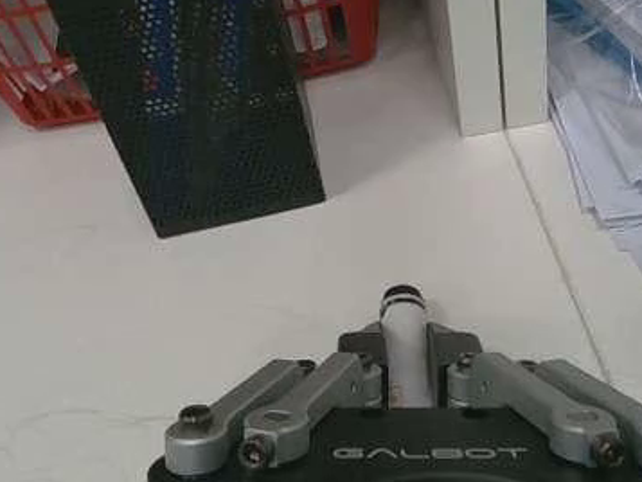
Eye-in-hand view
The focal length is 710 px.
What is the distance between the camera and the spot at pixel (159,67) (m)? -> Depth: 0.244m.
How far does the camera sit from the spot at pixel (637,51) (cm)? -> Depth: 26.7cm.
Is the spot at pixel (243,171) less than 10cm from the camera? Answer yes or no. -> No.
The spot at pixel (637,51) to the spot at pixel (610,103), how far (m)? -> About 0.023m, straight-line.
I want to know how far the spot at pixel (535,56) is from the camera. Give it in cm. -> Roughly 27.5cm from the viewpoint.
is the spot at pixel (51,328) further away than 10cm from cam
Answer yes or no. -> Yes.
